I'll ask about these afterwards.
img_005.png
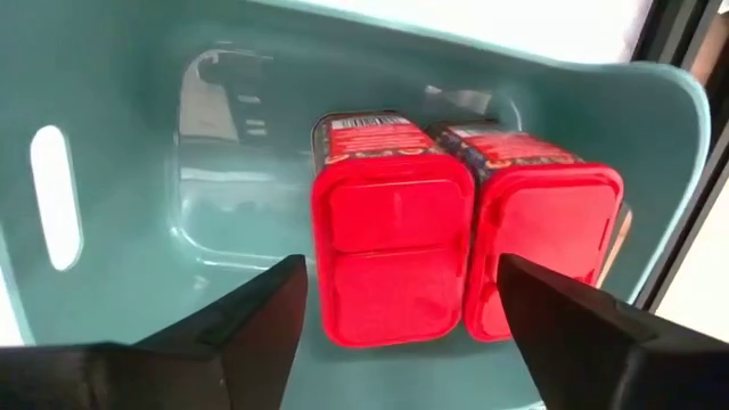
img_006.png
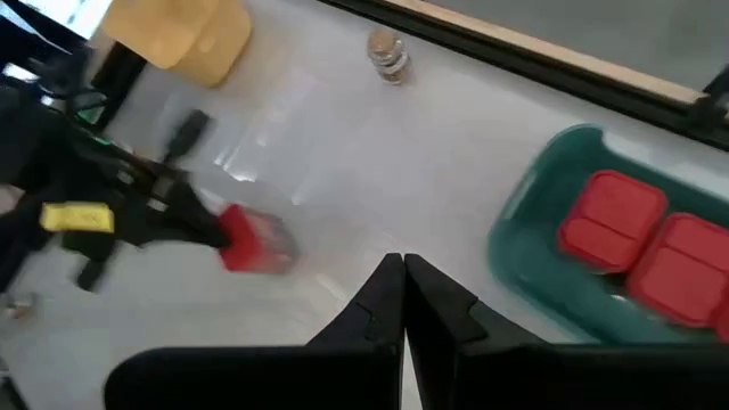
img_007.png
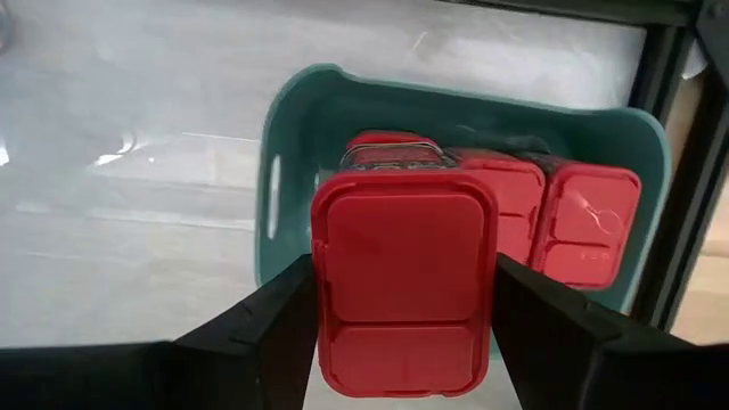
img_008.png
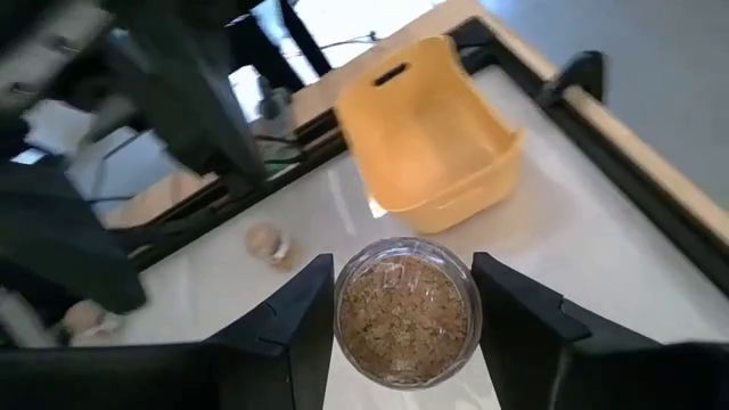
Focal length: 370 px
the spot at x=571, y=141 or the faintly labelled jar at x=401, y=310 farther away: the spot at x=571, y=141
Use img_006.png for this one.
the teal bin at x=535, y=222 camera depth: 13.9 in
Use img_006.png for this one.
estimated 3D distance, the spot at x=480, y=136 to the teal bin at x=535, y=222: 4.2 in
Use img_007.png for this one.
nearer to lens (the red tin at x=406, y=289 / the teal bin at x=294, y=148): the red tin
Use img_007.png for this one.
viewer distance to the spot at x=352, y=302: 4.0 in
